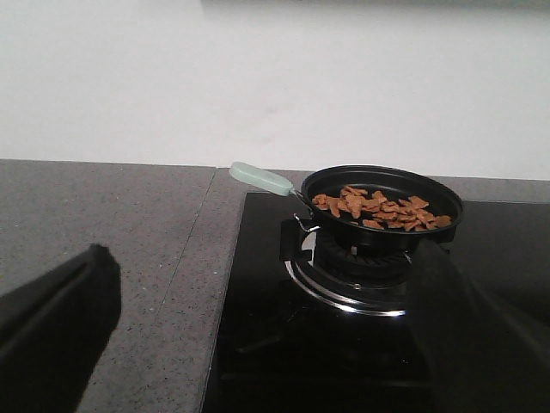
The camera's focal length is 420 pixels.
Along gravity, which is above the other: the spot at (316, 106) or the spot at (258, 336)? the spot at (316, 106)
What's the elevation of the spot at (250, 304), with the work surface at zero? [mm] about 0 mm
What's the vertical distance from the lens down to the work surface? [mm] about 283 mm
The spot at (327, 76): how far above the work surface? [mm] about 160 mm
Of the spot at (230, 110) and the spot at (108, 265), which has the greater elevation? the spot at (108, 265)
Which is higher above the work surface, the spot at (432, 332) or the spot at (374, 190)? the spot at (432, 332)
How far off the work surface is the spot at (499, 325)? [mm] about 230 mm
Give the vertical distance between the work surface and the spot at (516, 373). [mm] about 227 mm
